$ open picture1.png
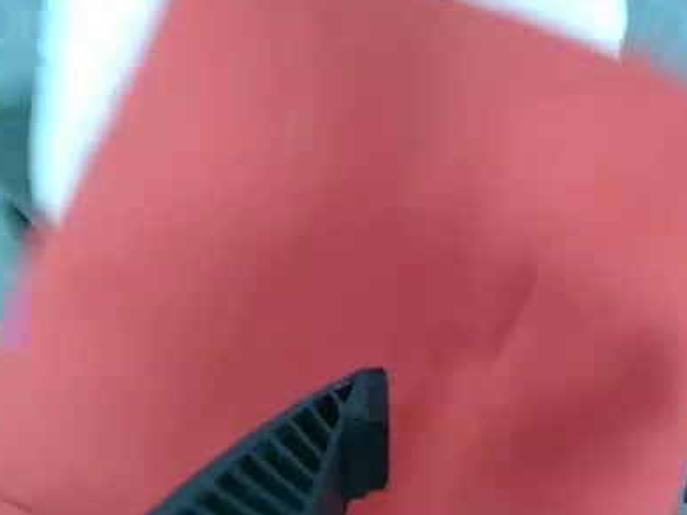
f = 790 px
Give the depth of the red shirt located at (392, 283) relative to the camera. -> around 152 mm
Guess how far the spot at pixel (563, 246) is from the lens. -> around 144 mm
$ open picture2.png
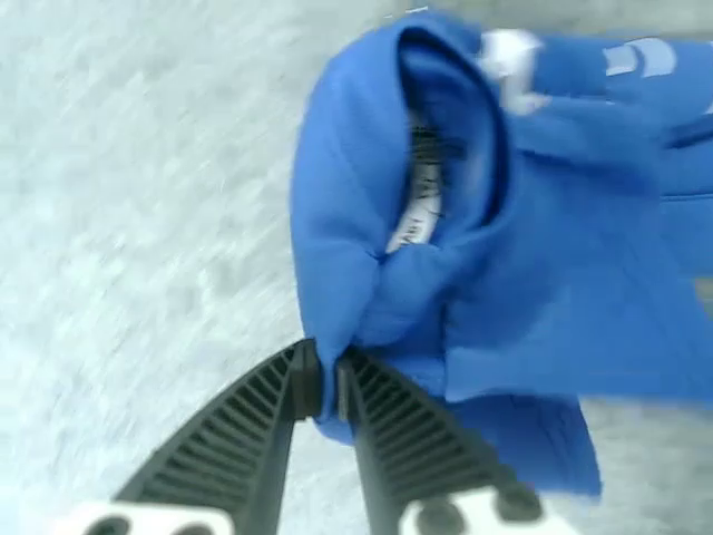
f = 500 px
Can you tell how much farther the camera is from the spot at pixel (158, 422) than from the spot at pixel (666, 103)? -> around 88 mm
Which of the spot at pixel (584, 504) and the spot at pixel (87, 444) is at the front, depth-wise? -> the spot at pixel (584, 504)
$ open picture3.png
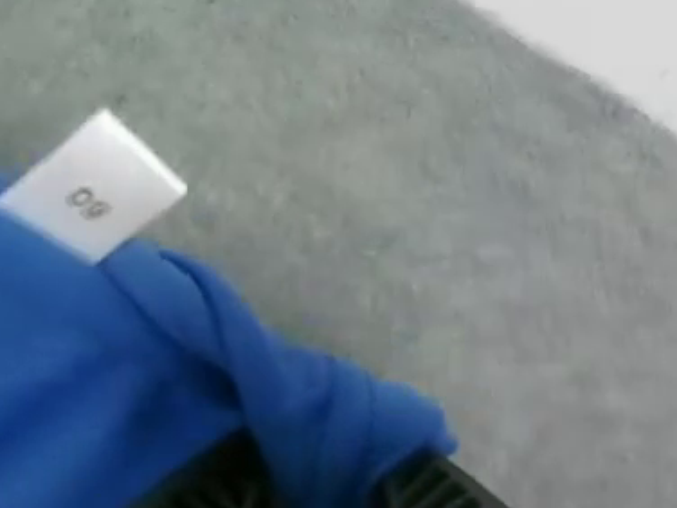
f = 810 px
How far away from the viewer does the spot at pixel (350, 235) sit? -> around 300 mm
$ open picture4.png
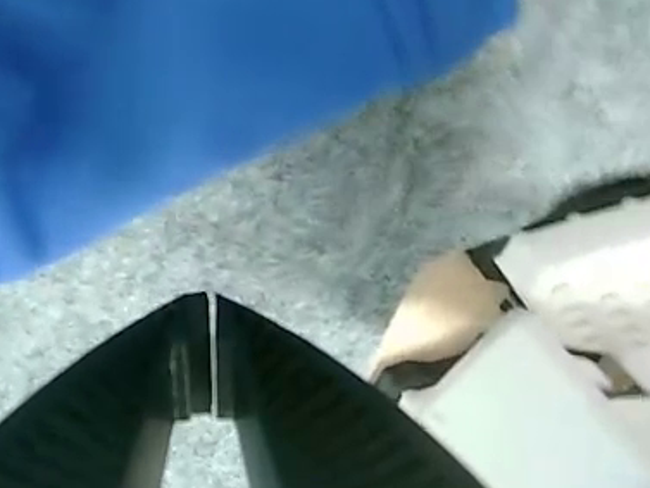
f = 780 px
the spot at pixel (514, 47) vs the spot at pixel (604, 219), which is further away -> the spot at pixel (604, 219)
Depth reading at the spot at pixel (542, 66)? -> around 170 mm
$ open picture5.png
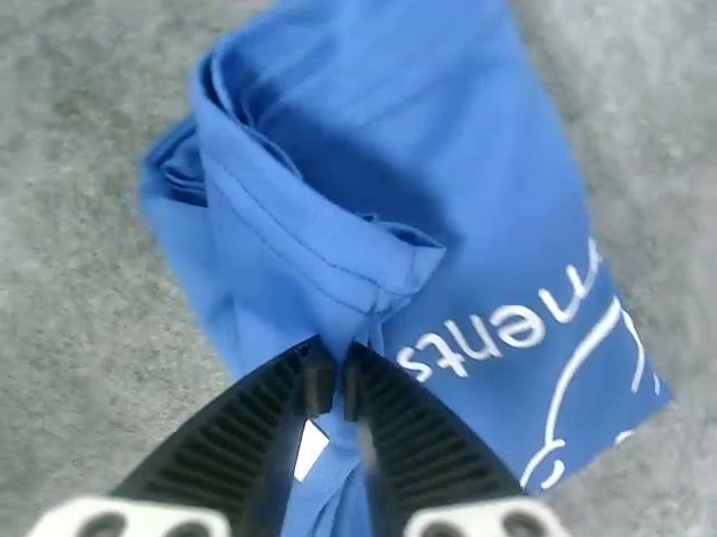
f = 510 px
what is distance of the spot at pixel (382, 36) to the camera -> around 136 mm
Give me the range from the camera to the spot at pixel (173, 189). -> around 147 mm
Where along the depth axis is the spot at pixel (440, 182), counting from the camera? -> around 145 mm
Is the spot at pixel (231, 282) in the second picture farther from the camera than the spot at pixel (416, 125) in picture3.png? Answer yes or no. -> no
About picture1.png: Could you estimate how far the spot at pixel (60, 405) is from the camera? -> around 160 mm
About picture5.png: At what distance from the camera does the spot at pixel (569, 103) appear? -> around 152 mm
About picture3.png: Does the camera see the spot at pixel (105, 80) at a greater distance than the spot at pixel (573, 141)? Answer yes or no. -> no
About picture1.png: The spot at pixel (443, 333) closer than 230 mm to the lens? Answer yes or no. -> yes
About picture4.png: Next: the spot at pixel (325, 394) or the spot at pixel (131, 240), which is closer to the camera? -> the spot at pixel (325, 394)
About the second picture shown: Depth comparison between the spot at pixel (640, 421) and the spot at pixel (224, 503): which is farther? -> the spot at pixel (640, 421)
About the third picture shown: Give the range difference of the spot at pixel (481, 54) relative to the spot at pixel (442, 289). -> around 63 mm
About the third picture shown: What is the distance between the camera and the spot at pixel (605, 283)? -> around 365 mm
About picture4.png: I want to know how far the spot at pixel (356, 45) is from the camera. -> around 143 mm
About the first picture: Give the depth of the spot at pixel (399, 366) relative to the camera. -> around 150 mm
